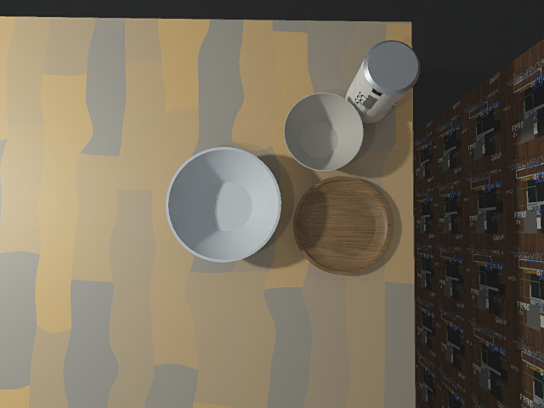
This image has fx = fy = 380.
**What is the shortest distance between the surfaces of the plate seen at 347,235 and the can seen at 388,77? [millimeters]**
84

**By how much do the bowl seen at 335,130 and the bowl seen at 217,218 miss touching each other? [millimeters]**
35

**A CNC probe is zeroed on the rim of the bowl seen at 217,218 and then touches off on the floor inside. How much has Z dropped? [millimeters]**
45

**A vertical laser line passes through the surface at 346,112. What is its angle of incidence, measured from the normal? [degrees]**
65

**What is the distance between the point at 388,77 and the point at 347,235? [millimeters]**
219

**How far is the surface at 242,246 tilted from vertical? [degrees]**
38

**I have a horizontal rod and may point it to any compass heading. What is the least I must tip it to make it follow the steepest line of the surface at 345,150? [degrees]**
56

